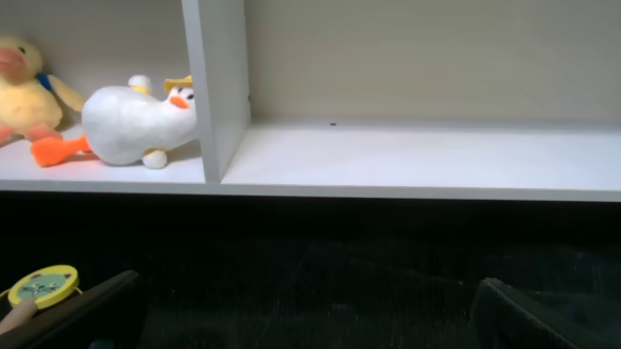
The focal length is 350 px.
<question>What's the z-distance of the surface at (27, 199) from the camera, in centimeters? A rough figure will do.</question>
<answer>47 cm</answer>
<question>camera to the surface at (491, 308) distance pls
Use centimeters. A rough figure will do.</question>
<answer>9 cm</answer>
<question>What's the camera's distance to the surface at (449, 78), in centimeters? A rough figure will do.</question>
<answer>45 cm</answer>
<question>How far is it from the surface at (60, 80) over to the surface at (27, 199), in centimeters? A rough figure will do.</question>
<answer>17 cm</answer>
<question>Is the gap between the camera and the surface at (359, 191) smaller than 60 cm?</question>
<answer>yes</answer>
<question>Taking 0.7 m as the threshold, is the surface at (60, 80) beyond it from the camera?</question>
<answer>no</answer>
